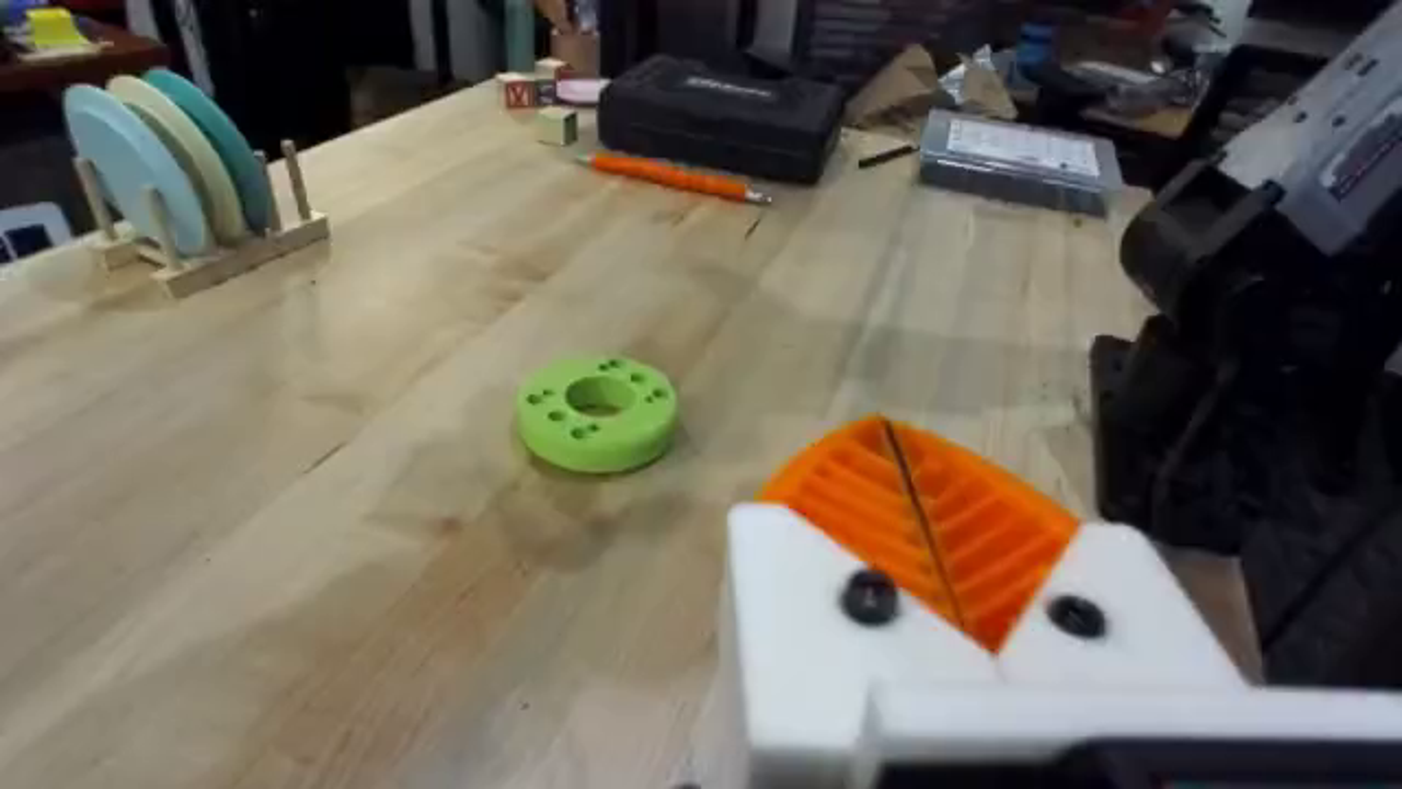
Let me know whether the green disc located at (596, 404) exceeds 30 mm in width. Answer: Yes.
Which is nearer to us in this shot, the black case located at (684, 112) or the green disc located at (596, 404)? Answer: The green disc sits closer.
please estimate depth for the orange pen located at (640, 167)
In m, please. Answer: About 0.758 m from the camera.
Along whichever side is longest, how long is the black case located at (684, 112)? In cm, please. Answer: I'd guess 23.5 cm.
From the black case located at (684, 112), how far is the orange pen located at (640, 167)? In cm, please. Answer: About 7.3 cm apart.
